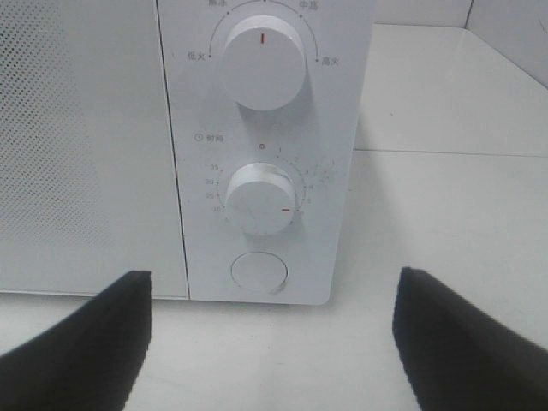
the round button seen at 259,272 width estimate	3 cm
